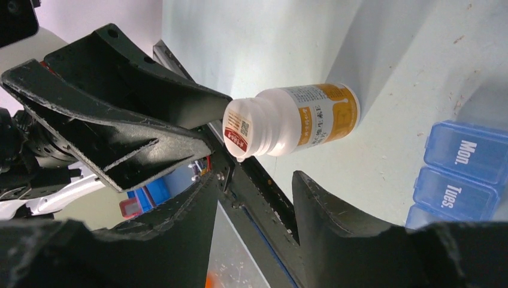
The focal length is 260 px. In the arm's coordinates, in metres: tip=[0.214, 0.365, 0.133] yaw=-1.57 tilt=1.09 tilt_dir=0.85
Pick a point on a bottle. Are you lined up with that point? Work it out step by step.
Bottle: at (299, 117)
Spot straight below the gripper: (371, 145)
Offset right in the image ~ -0.010 m
Offset up in the image ~ 0.029 m
Image right, in the arm's axes = (cos(yaw), sin(yaw)) = (cos(-1.57), sin(-1.57)) = (0.001, -1.000)
Image up, in the arm's axes = (-sin(yaw), cos(yaw)) = (1.000, 0.001)
Move = offset right * image right + offset up * image up = -0.010 * (0.001, -1.000) + 0.029 * (1.000, 0.001) = (0.029, 0.010) m
Target = tip + move = (0.214, 0.365) + (0.029, 0.010) = (0.243, 0.375) m
Distance to move = sqrt(0.029**2 + 0.010**2) = 0.031 m
Lined up (within 0.02 m)? 0.031 >= 0.02, so no
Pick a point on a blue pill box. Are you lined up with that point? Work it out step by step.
Blue pill box: at (466, 147)
Spot straight below the gripper: (371, 145)
Offset right in the image ~ 0.070 m
Offset up in the image ~ 0.018 m
Image right, in the arm's axes = (cos(yaw), sin(yaw)) = (cos(-1.57), sin(-1.57)) = (0.001, -1.000)
Image up, in the arm's axes = (-sin(yaw), cos(yaw)) = (1.000, 0.001)
Move = offset right * image right + offset up * image up = 0.070 * (0.001, -1.000) + 0.018 * (1.000, 0.001) = (0.018, -0.070) m
Target = tip + move = (0.214, 0.365) + (0.018, -0.070) = (0.232, 0.295) m
Distance to move = sqrt(0.018**2 + (-0.070)**2) = 0.072 m
Lined up (within 0.02 m)? 0.072 >= 0.02, so no
